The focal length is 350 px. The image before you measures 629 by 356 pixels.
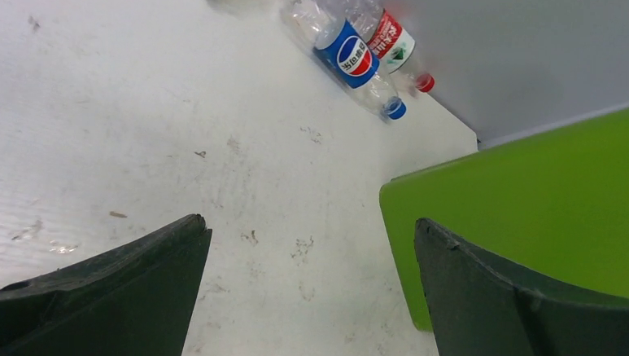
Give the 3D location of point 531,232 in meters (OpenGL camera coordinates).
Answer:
(0.233, -0.059, -0.370)

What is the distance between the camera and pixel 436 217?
45.1 cm

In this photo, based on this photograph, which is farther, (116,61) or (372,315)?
(372,315)

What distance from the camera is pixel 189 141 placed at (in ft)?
1.093

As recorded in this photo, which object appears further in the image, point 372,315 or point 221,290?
point 372,315

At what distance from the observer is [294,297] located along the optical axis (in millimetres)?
377

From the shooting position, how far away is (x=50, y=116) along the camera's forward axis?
26.1 cm

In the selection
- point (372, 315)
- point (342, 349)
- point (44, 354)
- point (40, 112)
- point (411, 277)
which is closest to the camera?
point (44, 354)

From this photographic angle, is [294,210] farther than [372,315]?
No

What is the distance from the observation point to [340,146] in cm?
48.1

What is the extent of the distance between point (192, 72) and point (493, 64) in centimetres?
51.9

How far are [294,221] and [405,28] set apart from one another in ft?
1.187

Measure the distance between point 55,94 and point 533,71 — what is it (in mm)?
697

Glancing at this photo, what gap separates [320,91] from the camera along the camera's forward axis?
47.6cm

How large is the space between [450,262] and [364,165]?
1.333 ft

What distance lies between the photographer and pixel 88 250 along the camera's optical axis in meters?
0.260

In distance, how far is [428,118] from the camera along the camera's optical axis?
2.211 ft

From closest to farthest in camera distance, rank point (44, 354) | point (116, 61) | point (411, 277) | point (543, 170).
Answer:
point (44, 354) → point (116, 61) → point (543, 170) → point (411, 277)

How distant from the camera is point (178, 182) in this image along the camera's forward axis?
12.50 inches

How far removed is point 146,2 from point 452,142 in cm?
60.4

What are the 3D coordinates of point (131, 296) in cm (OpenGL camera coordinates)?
(-4.7, -3.1, -9.1)

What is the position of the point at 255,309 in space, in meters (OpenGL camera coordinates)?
(-0.058, -0.128, -0.343)

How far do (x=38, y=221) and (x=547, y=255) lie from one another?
0.454m
